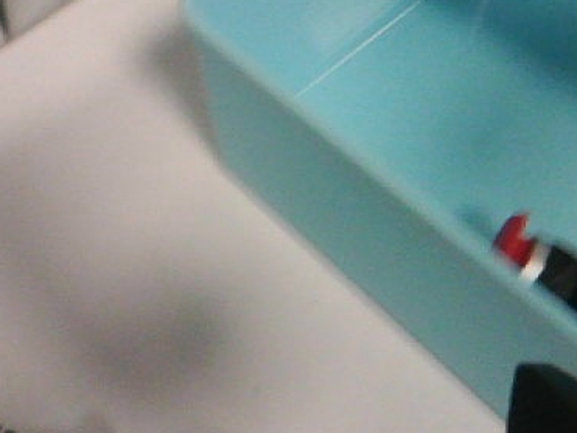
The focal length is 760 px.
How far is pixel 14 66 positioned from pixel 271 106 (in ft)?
0.54

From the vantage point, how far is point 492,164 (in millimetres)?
338

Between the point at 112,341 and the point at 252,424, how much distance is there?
0.06 m

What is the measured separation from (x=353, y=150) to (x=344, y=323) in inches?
4.06

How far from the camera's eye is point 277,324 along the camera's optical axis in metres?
0.31

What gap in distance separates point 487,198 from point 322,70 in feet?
0.31

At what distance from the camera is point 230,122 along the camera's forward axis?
0.29 meters

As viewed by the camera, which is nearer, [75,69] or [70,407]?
[70,407]

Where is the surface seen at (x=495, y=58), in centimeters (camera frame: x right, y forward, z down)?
(9.8, 36.5, -7.5)

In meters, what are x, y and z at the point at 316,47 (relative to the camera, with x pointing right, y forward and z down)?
(0.012, 0.334, -0.074)

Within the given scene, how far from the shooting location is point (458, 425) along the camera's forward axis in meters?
0.29

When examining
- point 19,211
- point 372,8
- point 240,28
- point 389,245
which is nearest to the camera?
point 389,245

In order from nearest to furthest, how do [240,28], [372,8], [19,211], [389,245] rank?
[389,245], [240,28], [19,211], [372,8]

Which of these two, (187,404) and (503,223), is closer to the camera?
(187,404)

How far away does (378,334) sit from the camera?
307 millimetres

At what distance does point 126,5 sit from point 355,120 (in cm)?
13.0

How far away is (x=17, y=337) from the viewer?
298 mm

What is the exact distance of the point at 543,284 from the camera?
28.3cm

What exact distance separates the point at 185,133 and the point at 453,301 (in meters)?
0.15

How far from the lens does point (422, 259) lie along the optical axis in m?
0.24

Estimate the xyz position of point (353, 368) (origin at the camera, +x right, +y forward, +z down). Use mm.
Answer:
(25, 300, 59)

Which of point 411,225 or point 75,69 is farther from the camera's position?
point 75,69

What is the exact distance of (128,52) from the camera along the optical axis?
363 mm
